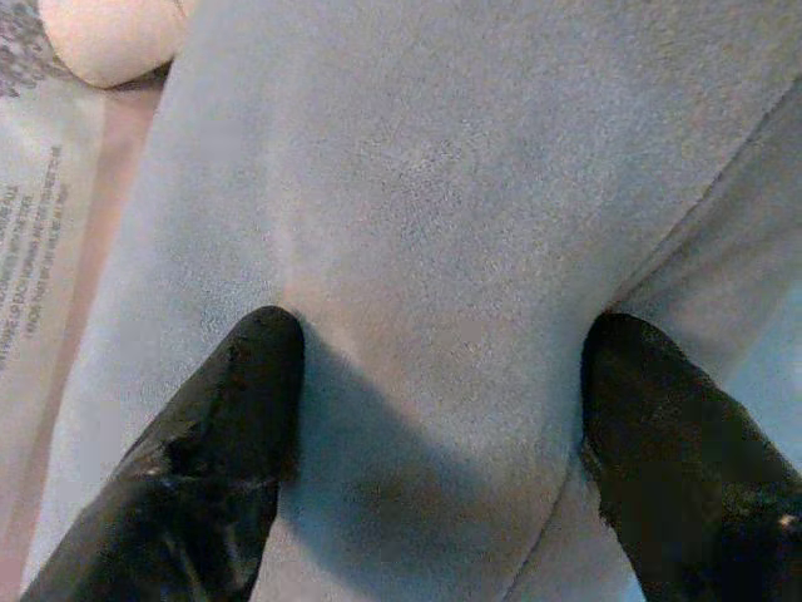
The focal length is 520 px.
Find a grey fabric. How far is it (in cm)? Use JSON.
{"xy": [446, 181], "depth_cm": 8.1}
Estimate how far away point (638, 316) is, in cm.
8.5
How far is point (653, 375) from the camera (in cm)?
7.5
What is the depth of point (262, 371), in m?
0.080
